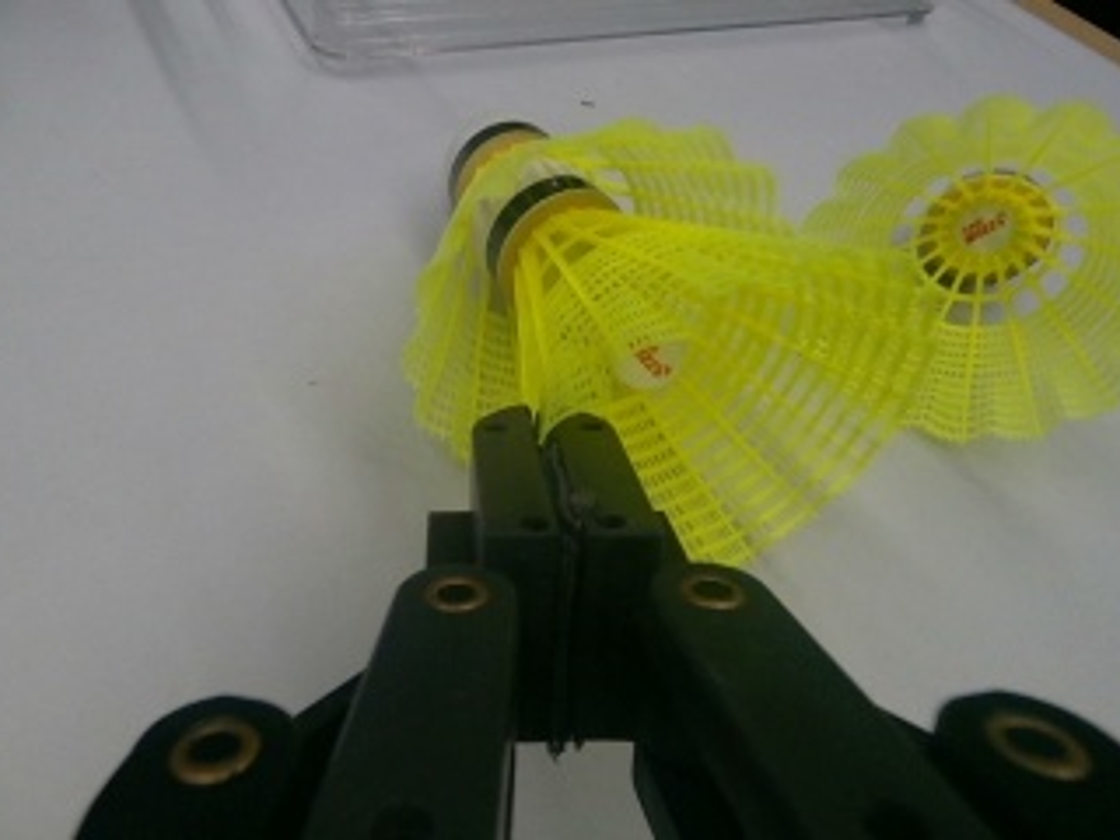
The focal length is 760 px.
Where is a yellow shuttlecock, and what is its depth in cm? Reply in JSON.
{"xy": [1041, 218], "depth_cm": 15.8}
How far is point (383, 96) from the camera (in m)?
0.207
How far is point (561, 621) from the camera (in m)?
0.074
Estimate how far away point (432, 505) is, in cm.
13.2
